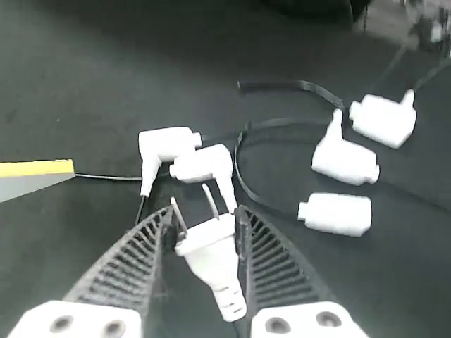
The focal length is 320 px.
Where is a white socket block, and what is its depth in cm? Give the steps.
Position in the image: (339, 214)
Opposite edges: (333, 232), (337, 193)
Span in pixels = √((337 − 333)² + (232 − 193)²) = 39 px
Real span ≈ 3.3 cm
Depth = focal length × real span / span in pixels = 320 × 3.3 / 39 = 27.1 cm
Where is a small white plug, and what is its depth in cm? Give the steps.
Position in the image: (384, 120)
Opposite edges: (380, 96), (386, 145)
Span in pixels = √((386 − 380)² + (145 − 96)²) = 49 px
Real span ≈ 4.6 cm
Depth = focal length × real span / span in pixels = 320 × 4.6 / 49 = 30.0 cm
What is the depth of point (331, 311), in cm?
7.6
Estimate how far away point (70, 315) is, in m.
0.07
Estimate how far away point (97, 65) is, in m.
0.36
